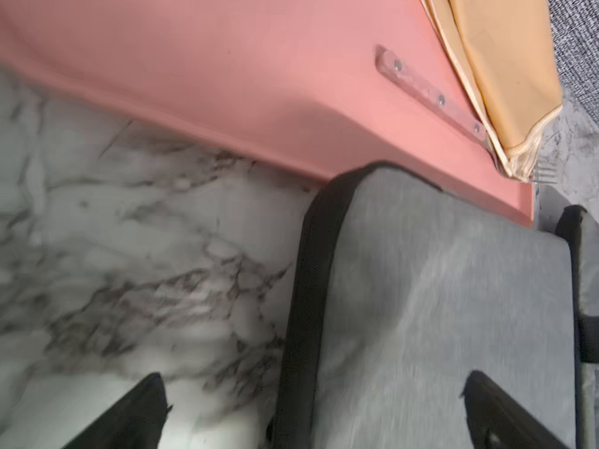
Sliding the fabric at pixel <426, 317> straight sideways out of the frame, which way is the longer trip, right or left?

Left

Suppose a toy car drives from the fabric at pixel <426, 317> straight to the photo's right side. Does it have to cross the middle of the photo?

No

